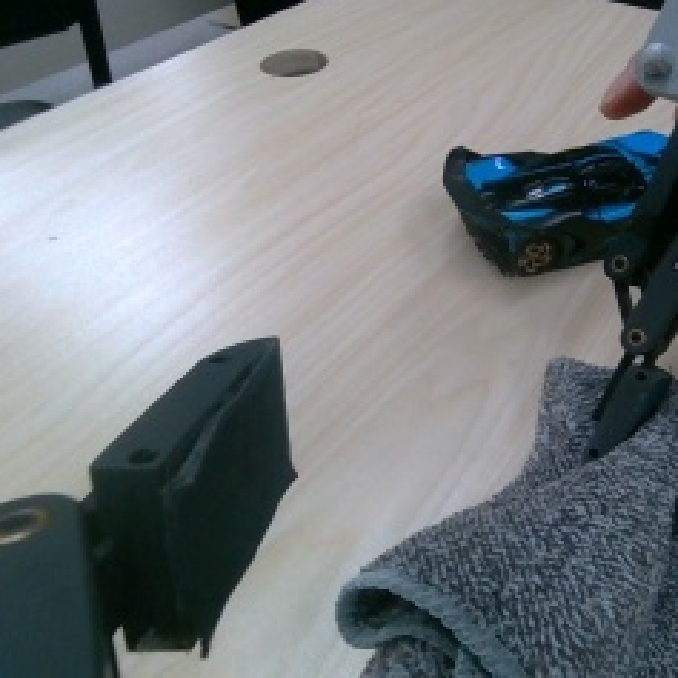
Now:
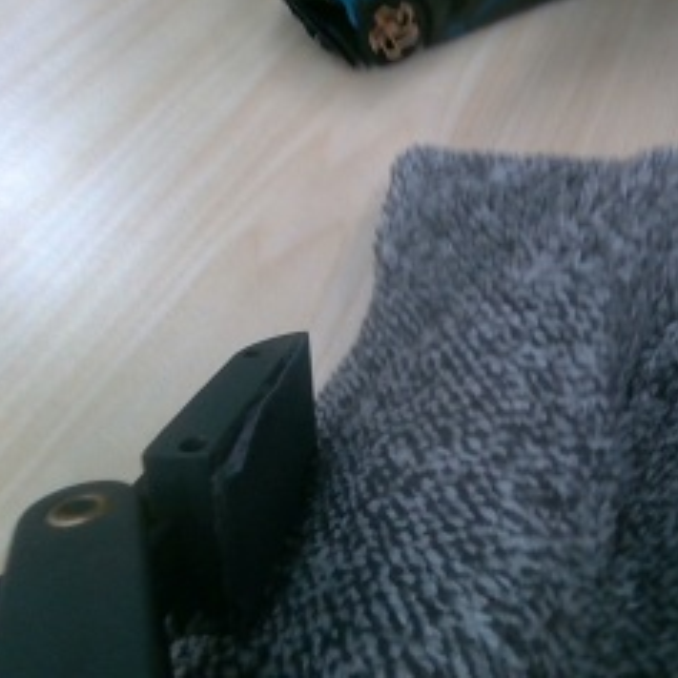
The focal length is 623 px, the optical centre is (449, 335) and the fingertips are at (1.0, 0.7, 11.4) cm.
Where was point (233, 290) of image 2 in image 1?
[411, 413]
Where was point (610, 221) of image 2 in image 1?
out of view
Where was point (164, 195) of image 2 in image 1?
[371, 339]
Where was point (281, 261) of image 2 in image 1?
[446, 398]
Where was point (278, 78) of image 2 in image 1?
[451, 271]
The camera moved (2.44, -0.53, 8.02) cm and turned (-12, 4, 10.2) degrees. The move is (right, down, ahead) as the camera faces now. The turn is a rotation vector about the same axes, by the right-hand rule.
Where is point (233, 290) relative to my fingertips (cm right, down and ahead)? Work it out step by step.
Match in image 1: (411, 413)
Lens distortion: small
Without the rotation = (411, 413) rotated by (12, -4, -10.2) degrees = (370, 292)
Disparity in x = 370 - 233 = 137 px
Pixels from centre = 370 - 449 = -79 px
Depth = (focal length × move right - pixels from centre × move ahead) / disparity = (623 × 2.44 - (-79) × 8.02) / 137 = (1520.12 - (-633.58)) / 137 = 2153.7 / 137 = 15.7 cm
Right of the camera = (x - centre x) × depth / focal length = (233 - 449) × 15.7 / 623 = -5.4 cm
Down from the camera = (y - centre y) × depth / focal length = (290 - 335) × 15.7 / 623 = -1.1 cm
Offset = (right, down, depth) - fingertips = (-5.4, -1.1, 15.7) - (1.0, 0.7, 11.4) = (-6.4, -1.8, 4.3) cm
Would closing now pinch that exact spot? no
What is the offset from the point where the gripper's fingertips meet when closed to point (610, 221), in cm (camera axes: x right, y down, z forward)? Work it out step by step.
Match in image 1: out of view, so can't triangulate
Depth by eye ≈ 12.4 cm
Right of the camera = (x - centre x) × depth / focal length = (610 - 449) × 12.4 / 623 = 3.2 cm
Down from the camera = (y - centre y) × depth / focal length = (221 - 335) × 12.4 / 623 = -2.3 cm
Offset = (right, down, depth) - fingertips = (3.2, -2.3, 12.4) - (1.0, 0.7, 11.4) = (2.2, -3.0, 1.0) cm
Would closing now pinch that exact spot? no
